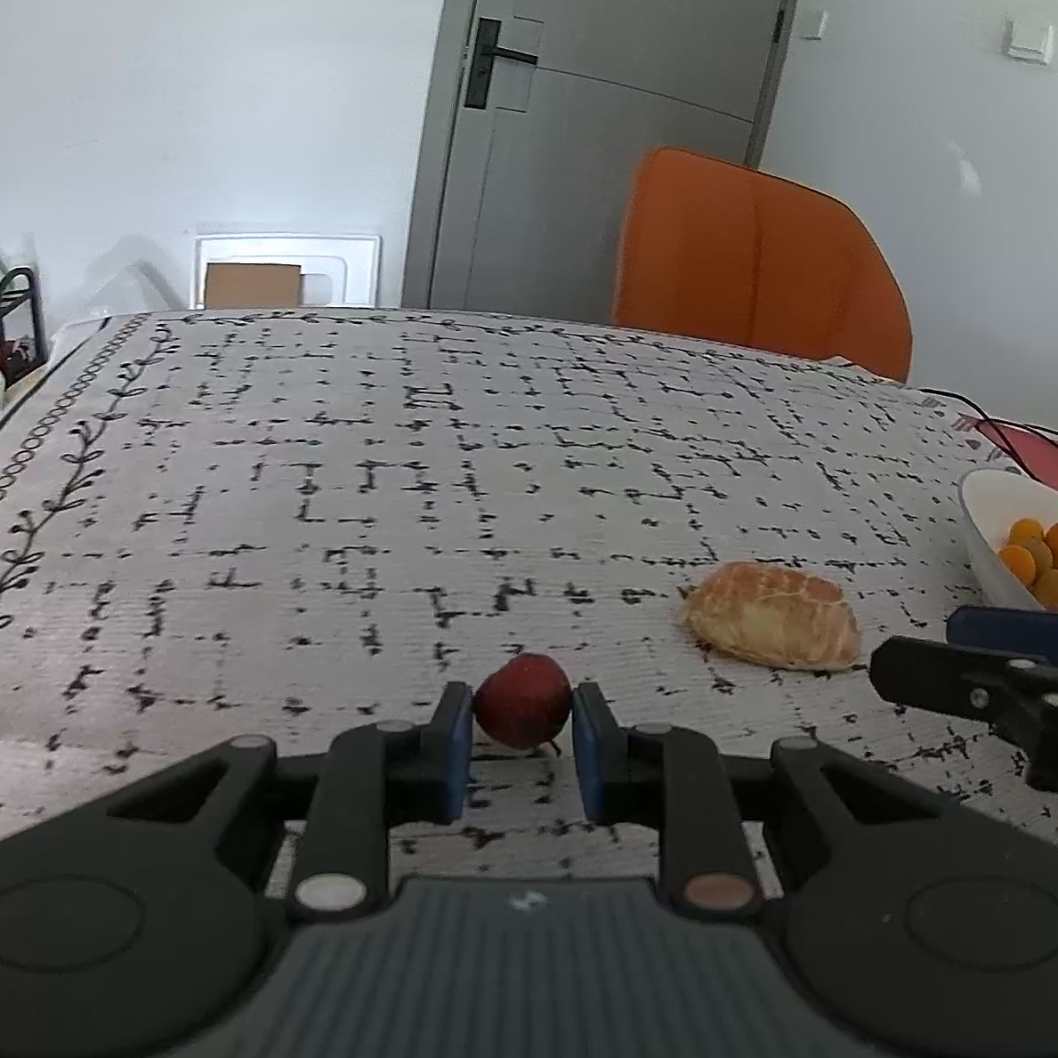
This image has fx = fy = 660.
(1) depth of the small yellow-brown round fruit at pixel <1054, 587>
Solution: 255 millimetres
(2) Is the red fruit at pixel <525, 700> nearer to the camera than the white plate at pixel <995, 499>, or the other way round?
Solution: The red fruit
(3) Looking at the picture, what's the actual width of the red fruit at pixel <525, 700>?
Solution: 22 millimetres
